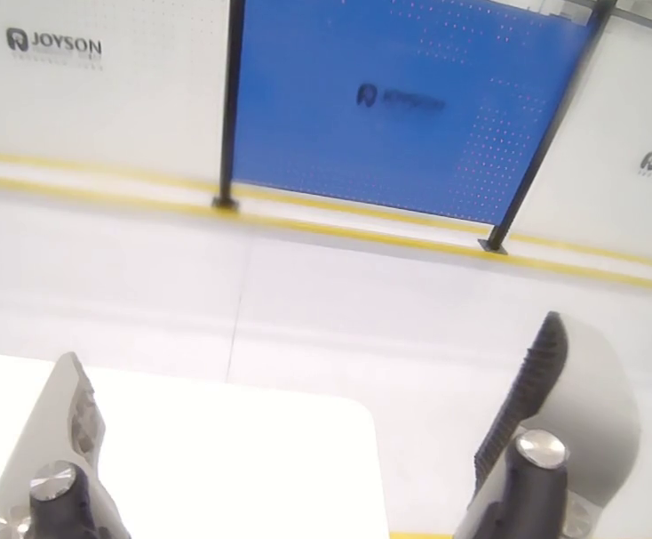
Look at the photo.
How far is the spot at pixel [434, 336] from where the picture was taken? 1.61 meters
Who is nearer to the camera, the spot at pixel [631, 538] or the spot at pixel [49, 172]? the spot at pixel [631, 538]
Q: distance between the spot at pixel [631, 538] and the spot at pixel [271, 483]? 1.26 meters
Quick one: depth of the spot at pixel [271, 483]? 0.38 meters
